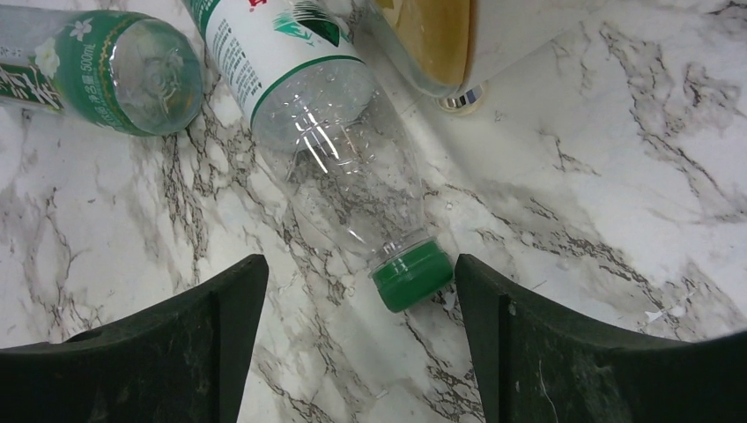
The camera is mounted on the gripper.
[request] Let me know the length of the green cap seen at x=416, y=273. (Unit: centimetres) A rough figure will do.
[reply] close to 3 cm
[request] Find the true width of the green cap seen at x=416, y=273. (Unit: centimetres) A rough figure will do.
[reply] roughly 2 cm
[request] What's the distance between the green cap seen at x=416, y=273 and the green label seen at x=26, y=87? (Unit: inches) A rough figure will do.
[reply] I'd say 9 in.
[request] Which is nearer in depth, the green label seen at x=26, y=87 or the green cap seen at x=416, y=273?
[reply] The green cap is closest.
